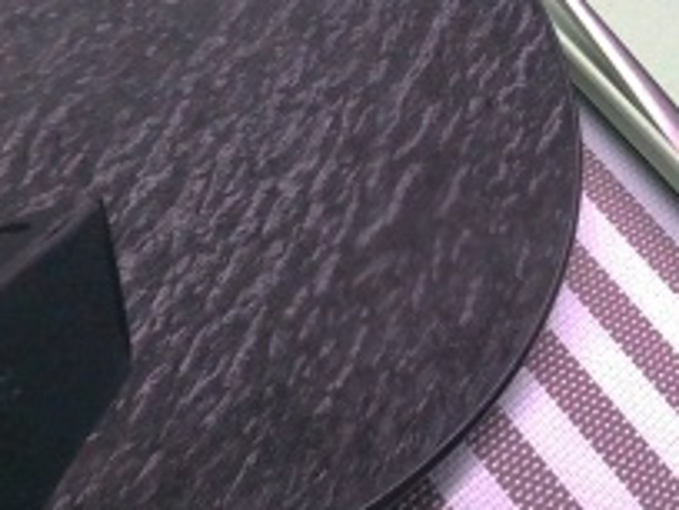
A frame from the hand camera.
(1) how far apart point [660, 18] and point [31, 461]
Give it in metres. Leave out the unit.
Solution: 0.207
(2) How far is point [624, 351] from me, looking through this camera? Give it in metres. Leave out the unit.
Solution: 0.163
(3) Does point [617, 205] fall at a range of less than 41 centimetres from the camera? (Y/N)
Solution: Y
